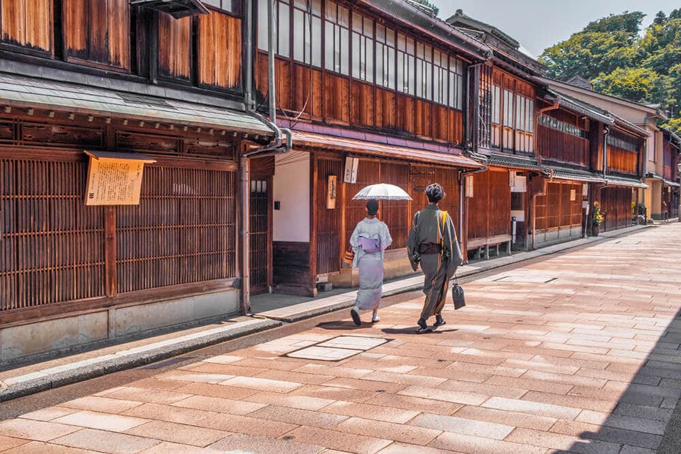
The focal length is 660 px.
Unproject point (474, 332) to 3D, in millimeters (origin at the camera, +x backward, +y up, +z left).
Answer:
(-10531, -1683, -2145)

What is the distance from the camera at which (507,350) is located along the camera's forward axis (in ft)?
30.0

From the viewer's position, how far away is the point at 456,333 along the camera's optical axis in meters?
10.5

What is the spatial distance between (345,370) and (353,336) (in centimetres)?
229

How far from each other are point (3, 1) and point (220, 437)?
238 inches

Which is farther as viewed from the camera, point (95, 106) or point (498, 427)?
point (95, 106)

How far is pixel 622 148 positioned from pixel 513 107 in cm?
2326

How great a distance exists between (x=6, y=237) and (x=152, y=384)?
9.02ft

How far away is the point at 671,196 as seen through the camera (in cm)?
6969

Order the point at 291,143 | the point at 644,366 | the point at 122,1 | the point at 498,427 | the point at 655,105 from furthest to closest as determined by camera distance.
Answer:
the point at 655,105 > the point at 291,143 > the point at 122,1 > the point at 644,366 > the point at 498,427

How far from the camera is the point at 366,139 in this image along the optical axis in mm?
16312

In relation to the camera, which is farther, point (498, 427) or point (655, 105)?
point (655, 105)

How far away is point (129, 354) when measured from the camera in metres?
8.88

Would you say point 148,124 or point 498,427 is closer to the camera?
point 498,427

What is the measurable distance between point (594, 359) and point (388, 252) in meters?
9.61

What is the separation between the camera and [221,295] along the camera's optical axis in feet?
38.8

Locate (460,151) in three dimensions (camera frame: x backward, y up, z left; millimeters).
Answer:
(-22125, 2532, -4004)

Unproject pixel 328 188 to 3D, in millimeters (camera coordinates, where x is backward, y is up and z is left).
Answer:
(-15164, 891, 274)

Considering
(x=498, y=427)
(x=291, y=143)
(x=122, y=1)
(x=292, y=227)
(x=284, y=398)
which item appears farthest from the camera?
(x=292, y=227)

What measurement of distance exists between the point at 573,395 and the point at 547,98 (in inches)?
978

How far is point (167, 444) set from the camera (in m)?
5.64

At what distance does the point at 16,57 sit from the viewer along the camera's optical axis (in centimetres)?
830

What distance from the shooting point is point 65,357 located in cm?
879
